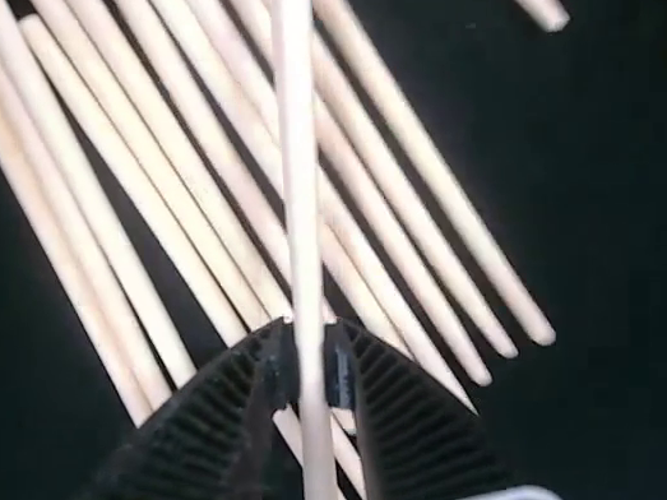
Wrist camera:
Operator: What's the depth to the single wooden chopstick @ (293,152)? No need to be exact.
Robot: 12 centimetres
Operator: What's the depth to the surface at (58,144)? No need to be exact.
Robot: 13 centimetres
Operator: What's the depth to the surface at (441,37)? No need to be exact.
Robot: 13 centimetres
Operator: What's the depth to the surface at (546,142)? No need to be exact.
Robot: 14 centimetres
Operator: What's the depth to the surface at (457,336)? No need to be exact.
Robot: 16 centimetres
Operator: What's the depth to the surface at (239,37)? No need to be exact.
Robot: 13 centimetres
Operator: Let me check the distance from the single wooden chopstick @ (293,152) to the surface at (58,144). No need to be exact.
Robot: 5 centimetres
